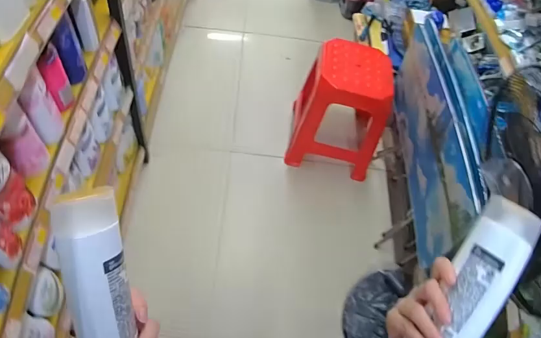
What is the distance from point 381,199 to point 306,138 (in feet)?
1.42

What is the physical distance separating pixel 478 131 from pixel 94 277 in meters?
1.12

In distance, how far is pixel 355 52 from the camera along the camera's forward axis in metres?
1.47

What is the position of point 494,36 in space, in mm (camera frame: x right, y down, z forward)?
(866, -477, 1261)

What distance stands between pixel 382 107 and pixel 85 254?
1255 mm

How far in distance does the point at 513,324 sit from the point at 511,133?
0.60 meters

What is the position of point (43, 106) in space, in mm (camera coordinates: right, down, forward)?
(-432, -123, 668)

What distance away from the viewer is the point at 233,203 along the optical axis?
1589mm

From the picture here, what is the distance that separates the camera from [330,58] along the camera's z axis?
1.43m

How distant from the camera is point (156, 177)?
1.61m

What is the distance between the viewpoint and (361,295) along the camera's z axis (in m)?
1.44

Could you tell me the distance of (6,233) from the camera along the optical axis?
0.56m

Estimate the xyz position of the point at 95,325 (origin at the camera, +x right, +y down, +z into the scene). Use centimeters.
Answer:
(-11.9, 11.2, 24.5)

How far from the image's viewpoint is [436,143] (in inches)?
47.74

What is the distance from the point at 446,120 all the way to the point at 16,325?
1229 millimetres

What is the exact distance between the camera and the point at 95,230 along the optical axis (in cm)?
25.0

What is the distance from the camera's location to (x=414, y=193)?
1.37 meters
